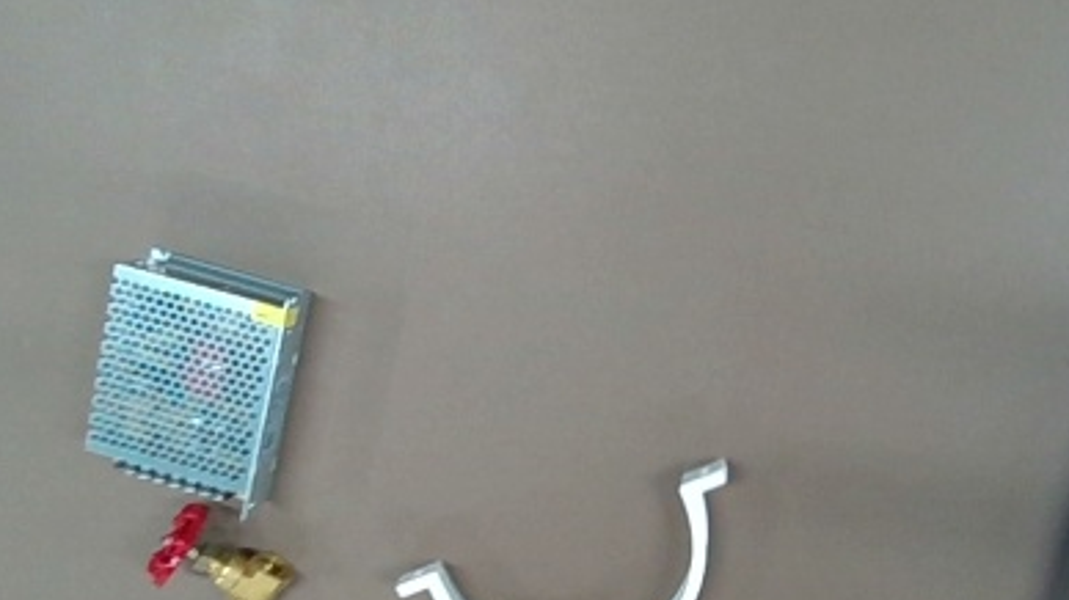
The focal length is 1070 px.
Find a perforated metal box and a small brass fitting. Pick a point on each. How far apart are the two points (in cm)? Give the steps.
Perforated metal box: pixel (202, 348), depth ≈ 58.2 cm
Small brass fitting: pixel (249, 573), depth ≈ 61.9 cm
Difference in the image plane ≈ 13.1 cm
Depth difference = 61.9 − 58.2 = 3.7 cm
Straight-line distance = √(difference in the image plane² + depth difference²) = √(13.1² + 3.7²) = 13.6 cm
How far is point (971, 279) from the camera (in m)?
0.563
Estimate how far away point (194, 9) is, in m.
0.583
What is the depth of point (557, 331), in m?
0.594
